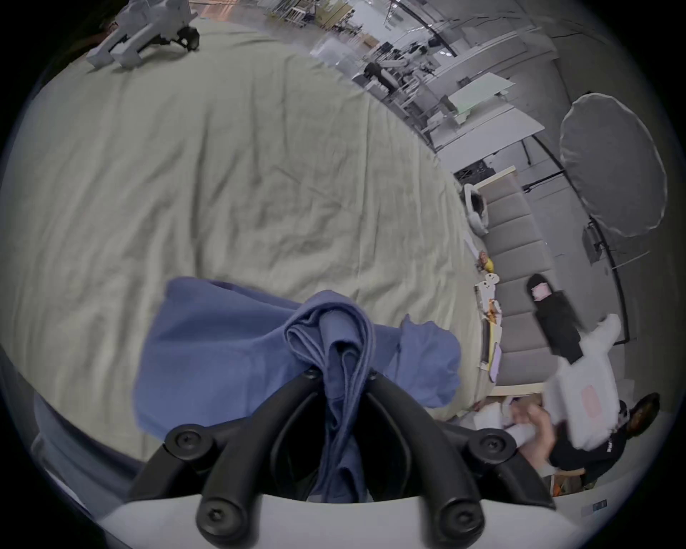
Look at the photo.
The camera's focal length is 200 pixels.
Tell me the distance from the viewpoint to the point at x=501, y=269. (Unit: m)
0.787 m or so.
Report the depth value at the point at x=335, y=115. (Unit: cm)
About 36.3 cm.
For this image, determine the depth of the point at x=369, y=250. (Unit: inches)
About 11.7 in.
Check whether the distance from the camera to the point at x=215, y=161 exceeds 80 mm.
Yep
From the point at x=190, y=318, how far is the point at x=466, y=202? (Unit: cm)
I get 109.3 cm.
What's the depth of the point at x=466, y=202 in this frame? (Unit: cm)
Estimated at 84.1 cm.
